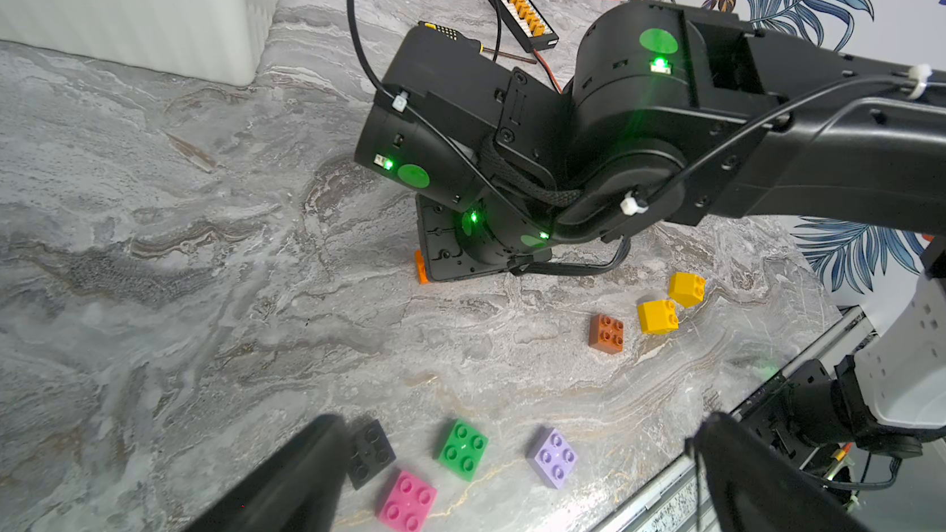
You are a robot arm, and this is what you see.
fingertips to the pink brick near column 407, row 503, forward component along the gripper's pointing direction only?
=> I'd say 10.0 centimetres.
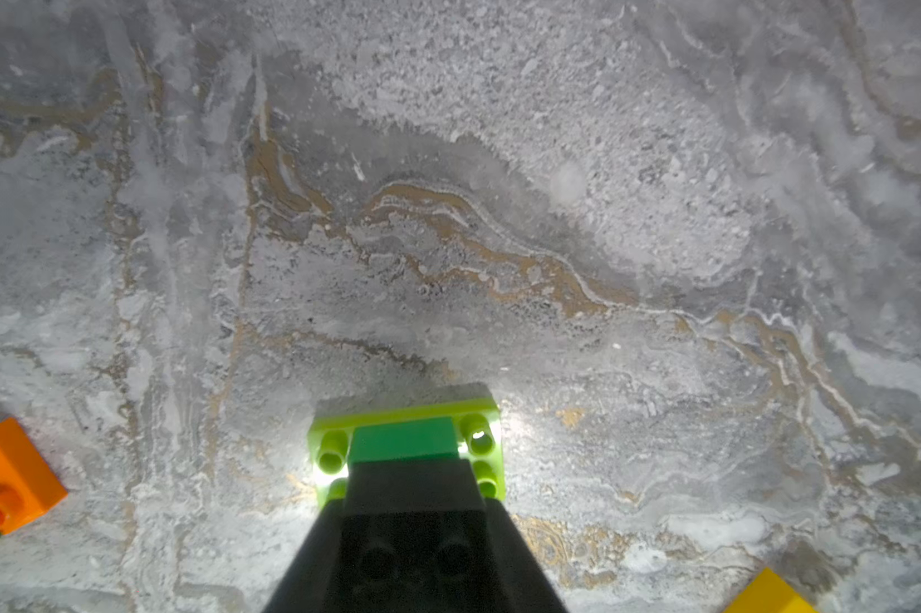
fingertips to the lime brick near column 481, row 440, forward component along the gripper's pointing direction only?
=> I'd say 2.4 centimetres.
